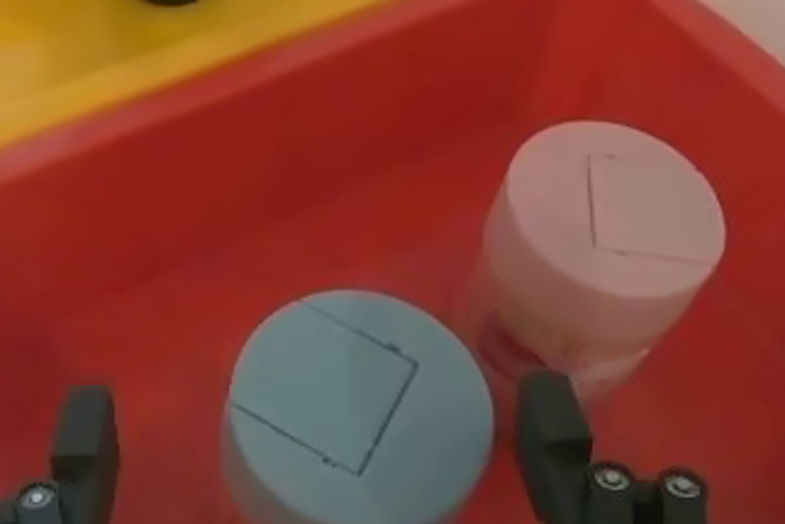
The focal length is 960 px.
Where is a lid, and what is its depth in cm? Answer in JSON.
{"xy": [359, 408], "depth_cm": 17.5}
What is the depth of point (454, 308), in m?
0.28
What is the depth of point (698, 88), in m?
0.28
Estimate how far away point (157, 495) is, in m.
0.24
